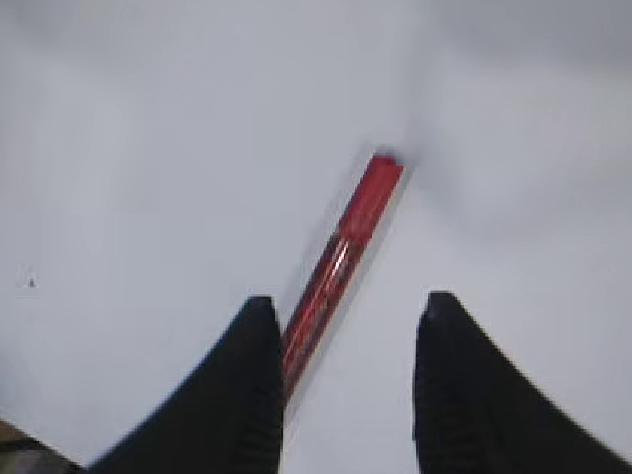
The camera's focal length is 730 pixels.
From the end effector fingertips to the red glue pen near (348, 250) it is 16.4 cm.
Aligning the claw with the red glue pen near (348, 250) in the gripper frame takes 0.4 cm to the right and 7.6 cm down.
